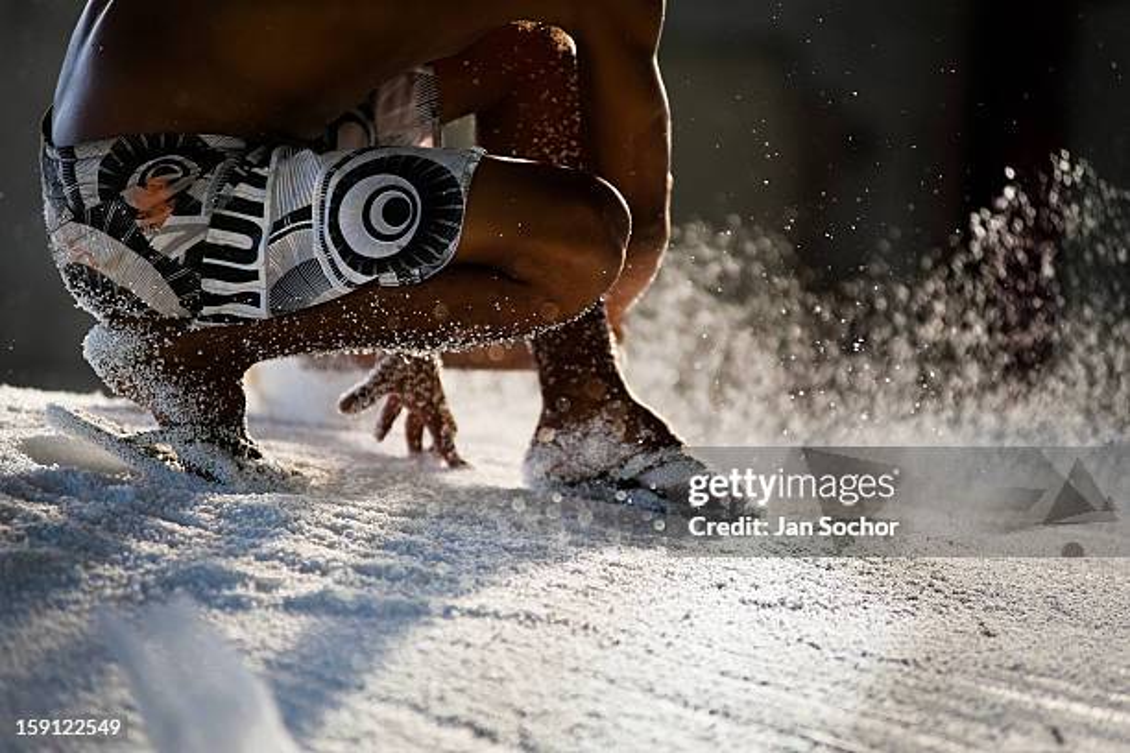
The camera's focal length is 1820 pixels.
Is the spot at [377, 187] further back in the scene than the spot at [388, 100]? True or false? -> false
For this image, determine the depth of the patterned fabric garment located at [259, 215]. Measure in cm. -> 180
what is distance of the spot at [111, 192] to the camera
Measure in cm. -> 182
What is the depth value of the spot at [580, 368]? Measure in cm. -> 202
